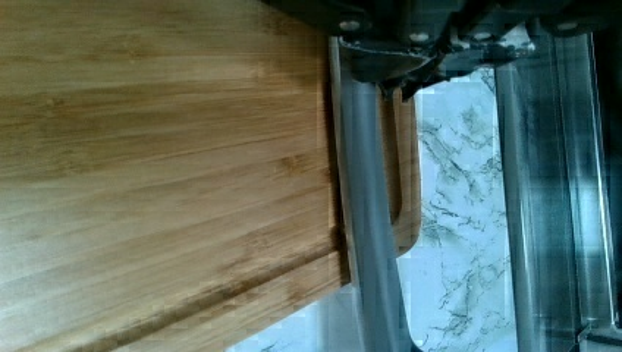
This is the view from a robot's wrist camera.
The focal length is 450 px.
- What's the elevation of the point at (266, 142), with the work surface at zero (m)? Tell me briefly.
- It's 0.019 meters up.
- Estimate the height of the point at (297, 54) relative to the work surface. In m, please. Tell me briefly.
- It's 0.020 meters up.
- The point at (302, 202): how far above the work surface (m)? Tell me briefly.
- It's 0.020 meters up.
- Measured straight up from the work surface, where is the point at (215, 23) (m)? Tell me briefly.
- Its height is 0.020 meters.
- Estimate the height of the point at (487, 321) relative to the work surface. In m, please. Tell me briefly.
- Its height is 0.000 meters.
